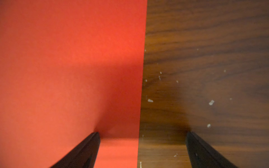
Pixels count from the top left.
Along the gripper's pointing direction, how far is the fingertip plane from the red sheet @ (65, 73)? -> Approximately 1.0 cm.
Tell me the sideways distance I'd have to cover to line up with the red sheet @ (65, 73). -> 6.1 cm to the left.
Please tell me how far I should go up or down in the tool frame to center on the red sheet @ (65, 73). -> 6.1 cm up.
